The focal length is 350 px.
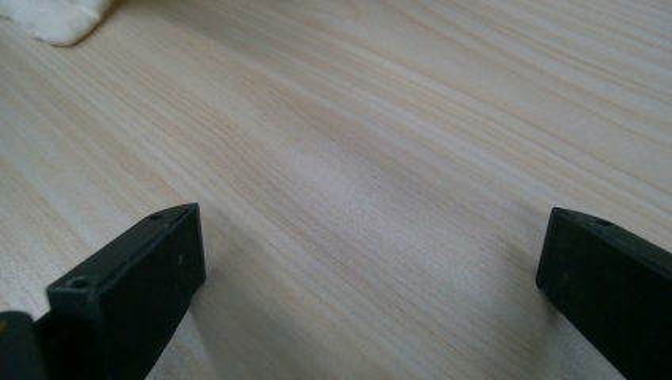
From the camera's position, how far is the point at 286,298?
0.308 feet

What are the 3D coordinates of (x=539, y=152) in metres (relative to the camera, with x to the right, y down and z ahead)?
(0.069, -0.012, 0.116)

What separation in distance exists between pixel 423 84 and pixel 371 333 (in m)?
0.09

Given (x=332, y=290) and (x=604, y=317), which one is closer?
(x=604, y=317)

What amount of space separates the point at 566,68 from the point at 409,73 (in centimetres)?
6.2

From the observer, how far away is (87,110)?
0.12m

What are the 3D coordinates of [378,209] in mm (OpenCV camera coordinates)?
(13, 6, 106)

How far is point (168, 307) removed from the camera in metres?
0.07

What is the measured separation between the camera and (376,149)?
0.380ft

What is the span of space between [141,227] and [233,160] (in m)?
0.05

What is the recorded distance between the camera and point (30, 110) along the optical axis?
12.3 cm

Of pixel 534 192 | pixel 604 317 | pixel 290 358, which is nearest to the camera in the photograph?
pixel 604 317

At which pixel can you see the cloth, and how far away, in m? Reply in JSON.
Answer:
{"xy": [54, 19], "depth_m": 0.145}

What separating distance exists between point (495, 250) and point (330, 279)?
4.9 centimetres

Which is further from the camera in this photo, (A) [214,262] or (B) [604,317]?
(A) [214,262]

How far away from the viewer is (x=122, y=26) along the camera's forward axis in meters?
0.14

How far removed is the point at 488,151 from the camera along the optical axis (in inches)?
4.57

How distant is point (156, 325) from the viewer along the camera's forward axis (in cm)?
6.2
